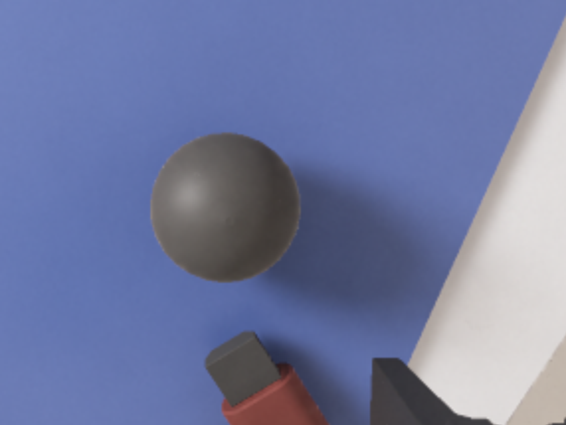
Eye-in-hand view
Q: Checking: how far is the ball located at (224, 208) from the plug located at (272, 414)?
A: 5.3 cm
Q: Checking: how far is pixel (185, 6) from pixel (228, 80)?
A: 1.8 cm
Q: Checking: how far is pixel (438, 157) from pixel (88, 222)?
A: 7.9 cm
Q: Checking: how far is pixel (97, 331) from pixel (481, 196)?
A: 9.1 cm
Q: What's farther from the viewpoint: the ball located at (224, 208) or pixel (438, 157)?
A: Pixel (438, 157)
